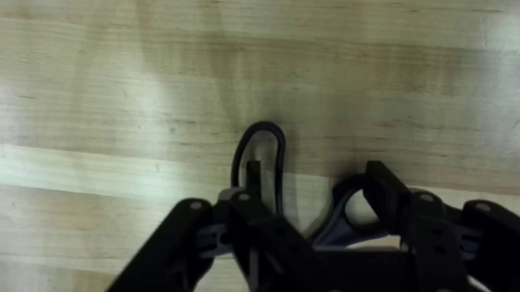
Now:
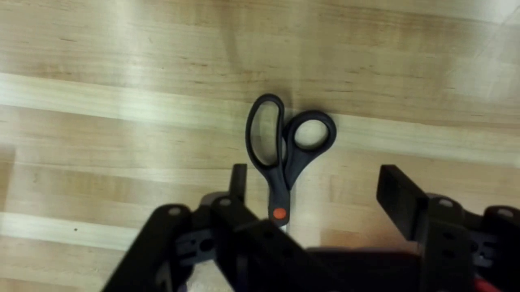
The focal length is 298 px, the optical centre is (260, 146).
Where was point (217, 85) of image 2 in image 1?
[208, 147]
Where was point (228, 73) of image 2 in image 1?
[222, 131]
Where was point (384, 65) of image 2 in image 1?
[427, 115]
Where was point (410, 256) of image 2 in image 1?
on the gripper
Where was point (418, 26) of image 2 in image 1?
[468, 64]
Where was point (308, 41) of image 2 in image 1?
[324, 88]
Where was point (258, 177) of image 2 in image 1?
hidden
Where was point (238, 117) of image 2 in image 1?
hidden
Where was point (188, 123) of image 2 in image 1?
[170, 196]
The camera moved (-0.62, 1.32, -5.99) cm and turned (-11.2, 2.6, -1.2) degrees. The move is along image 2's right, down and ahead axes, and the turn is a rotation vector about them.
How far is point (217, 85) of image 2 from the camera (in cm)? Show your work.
Same point in image 1: (208, 147)
Lens distortion: small
With the camera's turn undone = (208, 147) rotated by (11.2, -2.6, 1.2) degrees = (193, 86)
Disparity in x = 193 - 217 = -24 px
Pixels from centre = 193 - 260 = -67 px
Depth = (focal length * move right - pixels from centre * move ahead) / disparity = (298 * (-0.62) - (-67) * (-5.99)) / (-24) = (-184.76 - 401.33) / (-24) = -586.09 / (-24) = 24.4 cm
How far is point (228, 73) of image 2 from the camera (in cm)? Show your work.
Same point in image 1: (222, 131)
Lens distortion: small
With the camera's turn undone = (222, 131) rotated by (11.2, -2.6, 1.2) degrees = (208, 70)
Disparity in x = 208 - 228 = -20 px
Pixels from centre = 208 - 260 = -52 px
Depth = (focal length * move right - pixels from centre * move ahead) / disparity = (298 * (-0.62) - (-52) * (-5.99)) / (-20) = (-184.76 - 311.48) / (-20) = -496.24 / (-20) = 24.8 cm
